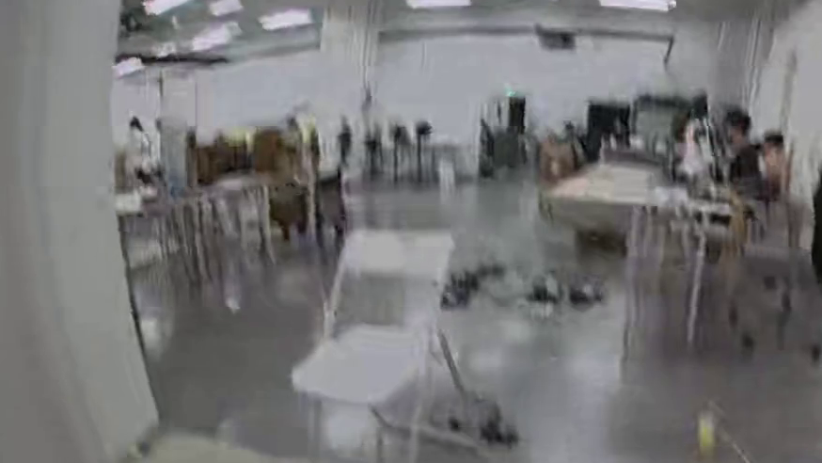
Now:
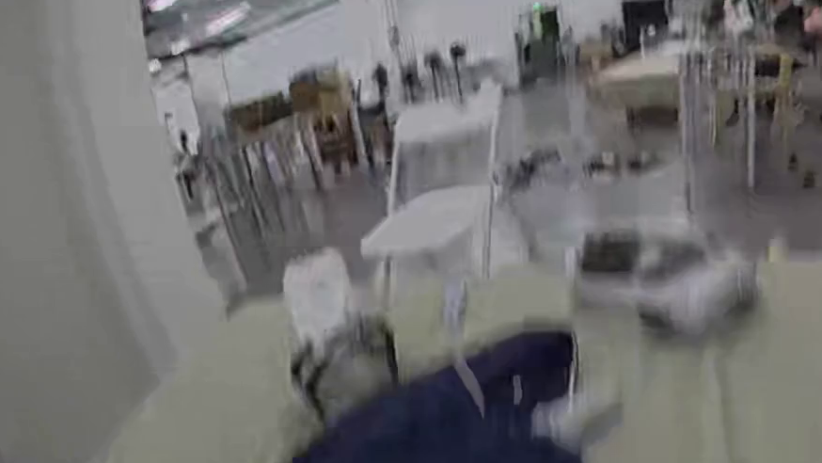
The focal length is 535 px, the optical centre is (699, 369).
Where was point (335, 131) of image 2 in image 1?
[290, 190]
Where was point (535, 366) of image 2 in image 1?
out of view
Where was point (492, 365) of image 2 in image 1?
out of view
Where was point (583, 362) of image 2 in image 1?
out of view
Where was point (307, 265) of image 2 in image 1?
out of view
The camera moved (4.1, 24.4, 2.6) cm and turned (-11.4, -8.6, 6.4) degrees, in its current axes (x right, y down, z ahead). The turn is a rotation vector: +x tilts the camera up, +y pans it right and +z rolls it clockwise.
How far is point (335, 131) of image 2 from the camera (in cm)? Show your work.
Same point in image 1: (290, 190)
Lens distortion: too large to triangulate
Estimated depth ≈ 403.1 cm
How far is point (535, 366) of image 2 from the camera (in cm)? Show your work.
Same point in image 1: out of view, so can't triangulate
Estimated depth ≈ 61.4 cm
